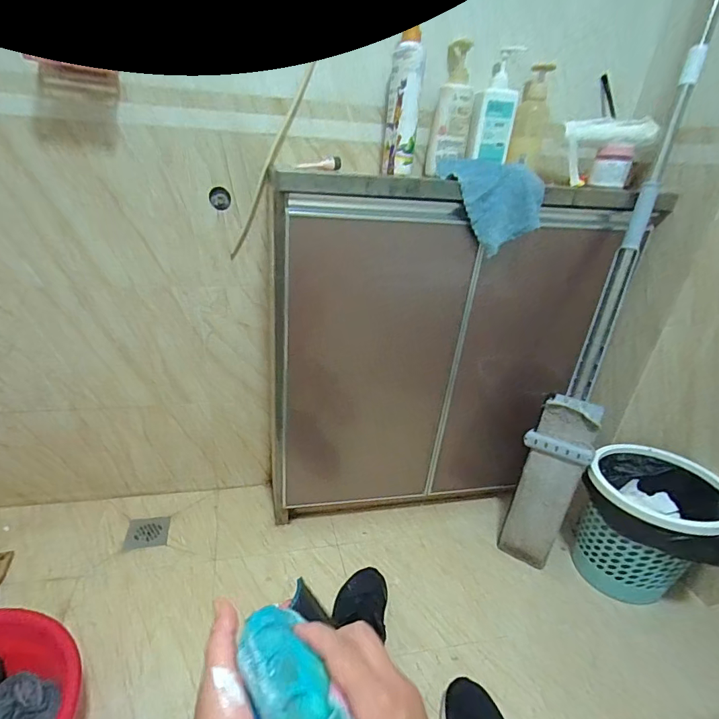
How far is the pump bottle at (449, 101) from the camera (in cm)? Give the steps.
Edges: (461, 38), (433, 176)
True size ≈ 28.1 cm
Size in the image = √((461 - 433)² + (176 - 38)²) = 141 px
Focal length ≈ 440 px
Distance from the camera = focal length · true size / size in the image = 440 · 28.1 / 141 = 87.7 cm
